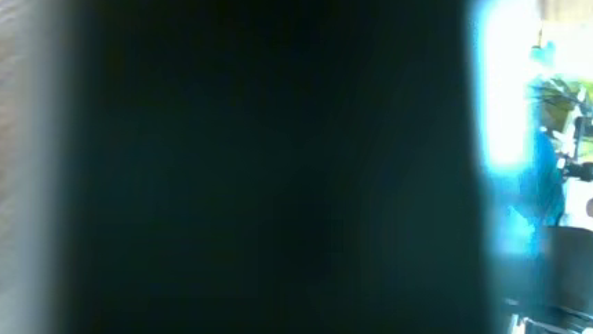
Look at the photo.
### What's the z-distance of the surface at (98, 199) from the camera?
About 0.129 m

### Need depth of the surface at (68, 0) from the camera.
About 0.124 m

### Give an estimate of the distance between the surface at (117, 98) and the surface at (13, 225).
About 0.044 m

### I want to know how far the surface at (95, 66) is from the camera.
About 0.128 m

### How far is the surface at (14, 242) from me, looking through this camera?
About 0.126 m

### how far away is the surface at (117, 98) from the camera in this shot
About 0.130 m

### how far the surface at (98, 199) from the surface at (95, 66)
About 0.037 m

